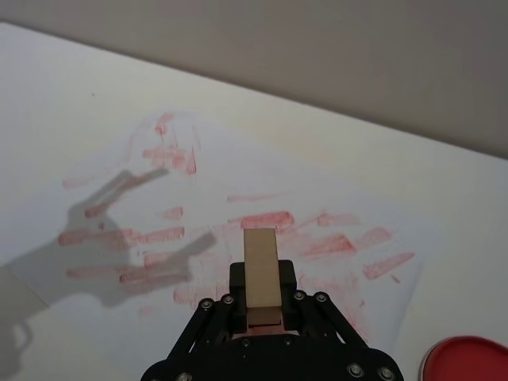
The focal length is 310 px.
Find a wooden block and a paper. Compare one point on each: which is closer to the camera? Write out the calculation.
Wooden block: pixel (259, 244), depth ≈ 17.3 cm
Paper: pixel (135, 238), depth ≈ 24.1 cm
Compare the depths: 17.3 < 24.1
Answer: wooden block
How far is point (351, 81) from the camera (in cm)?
31.3
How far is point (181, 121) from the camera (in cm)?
32.2
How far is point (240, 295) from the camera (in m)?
0.16
